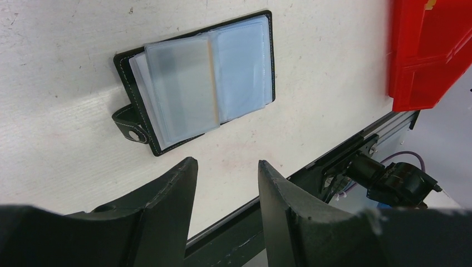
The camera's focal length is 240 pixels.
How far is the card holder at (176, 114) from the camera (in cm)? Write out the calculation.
Real size ≈ 16.6 cm
Opposite edges: (116, 111), (273, 64)
Size in the image = √((273 - 116)² + (111 - 64)²) = 164 px
Distance from the camera = focal length · real size / size in the image = 240 · 16.6 / 164 = 24.3 cm
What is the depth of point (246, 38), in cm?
23.5
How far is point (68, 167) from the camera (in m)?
0.20
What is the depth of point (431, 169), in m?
0.69
